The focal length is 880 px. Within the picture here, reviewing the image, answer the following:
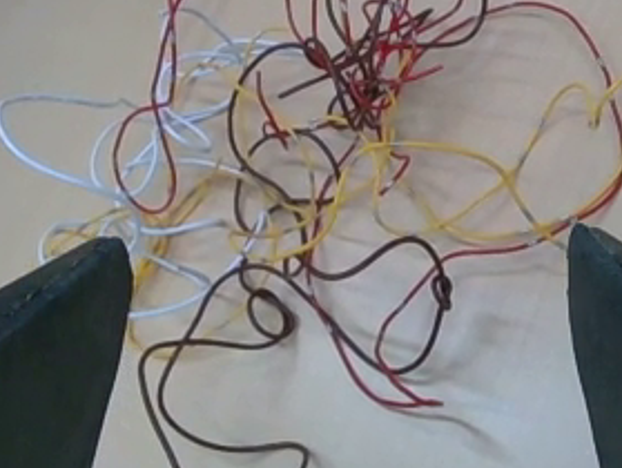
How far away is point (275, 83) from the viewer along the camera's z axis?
358 mm

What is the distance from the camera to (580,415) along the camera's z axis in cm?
24.5

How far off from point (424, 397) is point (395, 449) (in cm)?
1.7

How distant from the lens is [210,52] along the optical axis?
1.254ft

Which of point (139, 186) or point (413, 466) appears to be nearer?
point (413, 466)

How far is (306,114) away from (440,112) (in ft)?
0.19

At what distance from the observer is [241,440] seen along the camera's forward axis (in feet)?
0.97

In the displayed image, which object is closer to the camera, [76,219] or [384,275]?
[384,275]

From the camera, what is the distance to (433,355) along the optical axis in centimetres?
27.4

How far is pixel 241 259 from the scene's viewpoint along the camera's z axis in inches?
12.79

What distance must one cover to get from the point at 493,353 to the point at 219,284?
0.11 meters

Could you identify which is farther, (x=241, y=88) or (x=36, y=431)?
(x=241, y=88)

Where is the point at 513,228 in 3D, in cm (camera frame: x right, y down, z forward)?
(6.5, -0.2, 27.8)

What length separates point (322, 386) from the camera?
0.948 feet

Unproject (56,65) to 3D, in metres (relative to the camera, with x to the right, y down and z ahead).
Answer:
(-0.124, -0.083, 0.436)

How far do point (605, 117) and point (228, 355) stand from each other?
5.92 inches

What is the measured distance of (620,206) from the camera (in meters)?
0.26

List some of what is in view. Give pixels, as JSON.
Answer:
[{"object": "cables", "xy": [328, 157]}]
